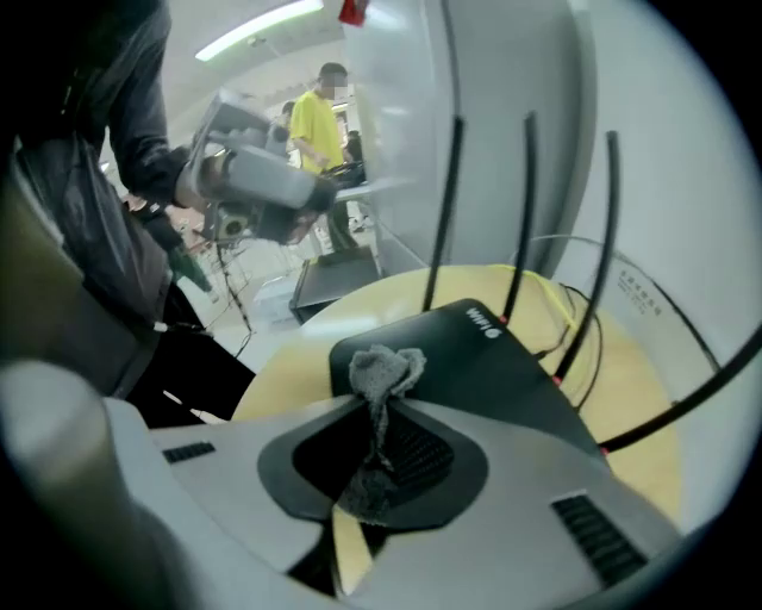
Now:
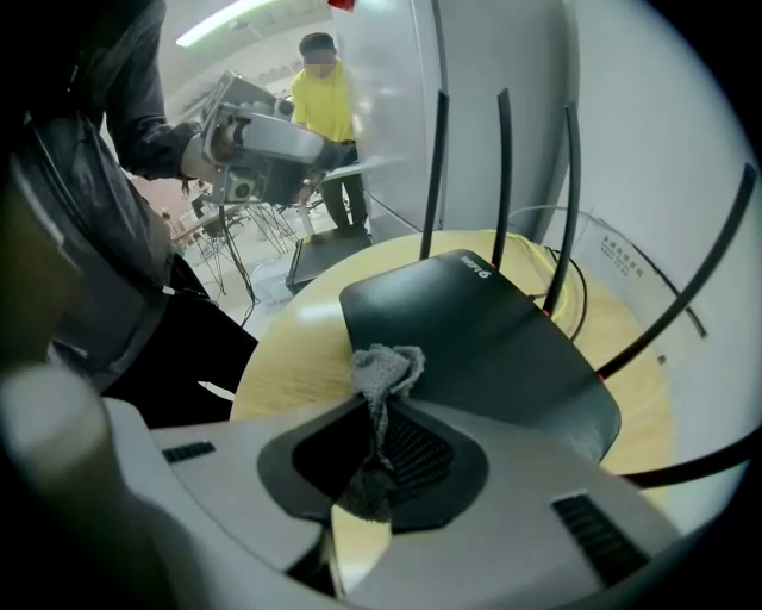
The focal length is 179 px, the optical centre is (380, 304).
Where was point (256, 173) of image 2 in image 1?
[249, 207]
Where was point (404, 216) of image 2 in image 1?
[411, 244]
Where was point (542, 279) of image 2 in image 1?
[554, 322]
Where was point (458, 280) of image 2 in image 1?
[465, 339]
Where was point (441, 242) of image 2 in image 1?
[447, 283]
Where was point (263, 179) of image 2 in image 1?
[257, 214]
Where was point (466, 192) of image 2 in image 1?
[475, 222]
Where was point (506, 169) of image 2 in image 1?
[526, 212]
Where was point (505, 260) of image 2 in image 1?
[517, 301]
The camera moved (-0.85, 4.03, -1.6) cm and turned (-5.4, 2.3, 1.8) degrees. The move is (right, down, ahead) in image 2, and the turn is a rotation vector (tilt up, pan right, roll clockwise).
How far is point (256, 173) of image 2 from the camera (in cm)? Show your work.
In image 1: (249, 207)
Lens distortion: too large to triangulate
Depth ≈ 15.6 cm
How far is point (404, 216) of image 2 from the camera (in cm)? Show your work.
In image 1: (411, 244)
Lens distortion: small
With the camera's turn undone = (411, 244) rotated by (5.4, -2.3, -1.8) degrees = (402, 224)
Parallax in y = 224 − 216 = 8 px, too small to triangulate
Depth ≈ 46.1 cm
